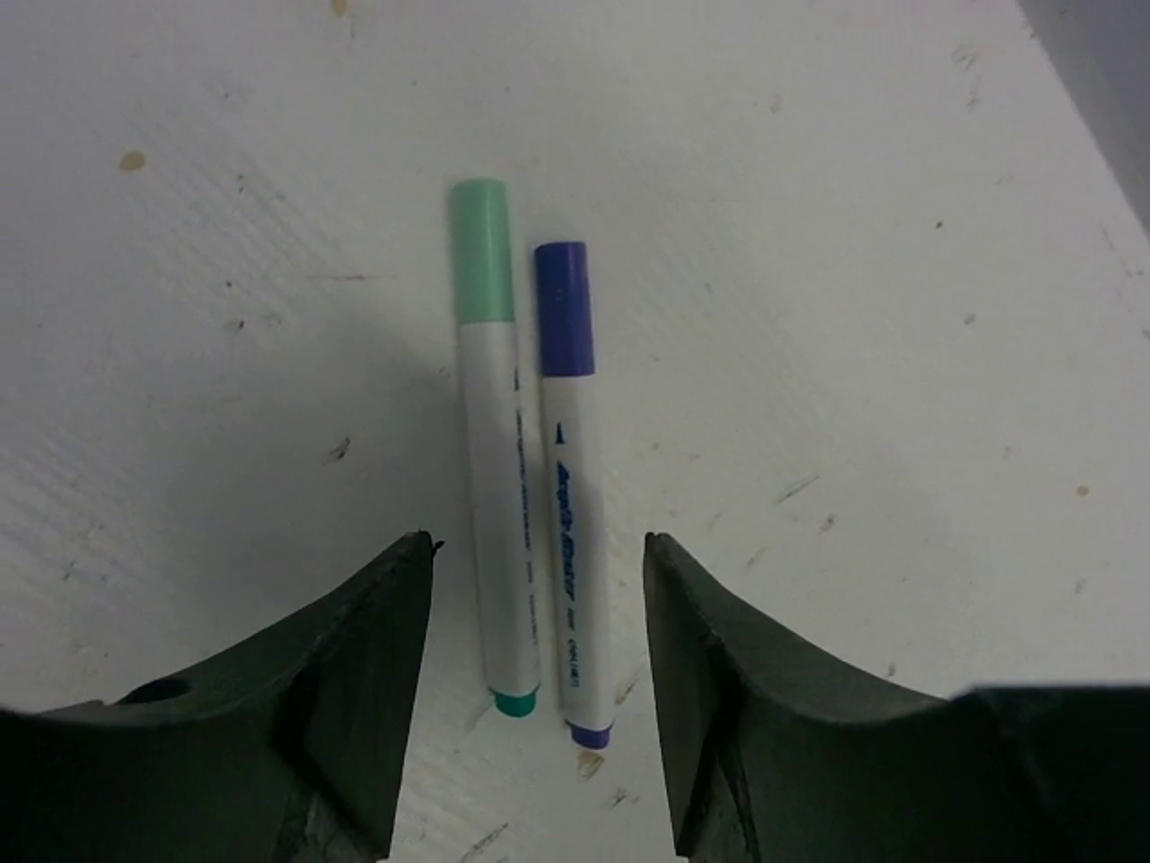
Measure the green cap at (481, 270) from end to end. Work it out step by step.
True size ≈ 3.0 cm
Edges: (476, 180), (485, 320)
Size in pixels = √((485 − 476)² + (320 − 180)²) = 140 px
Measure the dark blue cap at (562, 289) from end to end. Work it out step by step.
True size ≈ 3.0 cm
Edges: (560, 242), (568, 377)
Size in pixels = √((568 − 560)² + (377 − 242)²) = 135 px
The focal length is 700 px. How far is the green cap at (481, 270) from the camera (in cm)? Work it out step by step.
Depth = focal length × true size ÷ size in pixels = 700 × 3.0 ÷ 140 = 15.0 cm
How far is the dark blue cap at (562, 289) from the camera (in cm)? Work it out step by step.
Depth = focal length × true size ÷ size in pixels = 700 × 3.0 ÷ 135 = 15.6 cm
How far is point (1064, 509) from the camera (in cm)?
23.0
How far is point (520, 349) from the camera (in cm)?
16.5
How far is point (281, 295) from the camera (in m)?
0.148
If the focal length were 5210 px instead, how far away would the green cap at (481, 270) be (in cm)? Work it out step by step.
Depth = focal length × true size ÷ size in pixels = 5210 × 3.0 ÷ 140 = 111.6 cm
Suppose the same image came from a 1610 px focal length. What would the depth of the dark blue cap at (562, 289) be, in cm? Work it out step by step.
Depth = focal length × true size ÷ size in pixels = 1610 × 3.0 ÷ 135 = 35.8 cm
